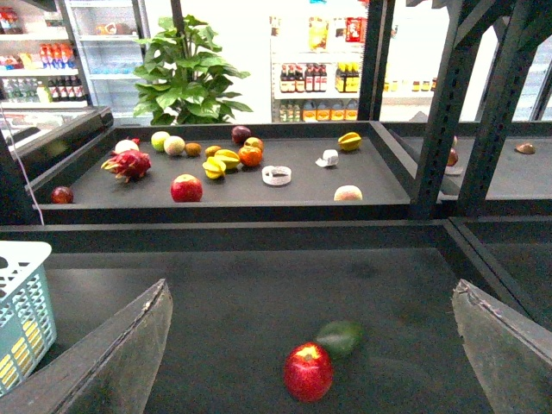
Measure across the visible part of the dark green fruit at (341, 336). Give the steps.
True size ≈ 5.8 cm
Edges: (329, 323), (353, 350)
Size in pixels = √((353 - 329)² + (350 - 323)²) = 36 px
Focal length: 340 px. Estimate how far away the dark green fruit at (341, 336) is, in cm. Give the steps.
Distance from the camera = focal length × true size / size in pixels = 340 × 5.8 / 36 = 54.8 cm
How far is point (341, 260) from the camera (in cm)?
80.3
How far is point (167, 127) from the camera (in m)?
1.552
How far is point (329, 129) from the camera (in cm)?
152.9
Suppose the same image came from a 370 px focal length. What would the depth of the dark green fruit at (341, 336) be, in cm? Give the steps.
Distance from the camera = focal length × true size / size in pixels = 370 × 5.8 / 36 = 59.6 cm
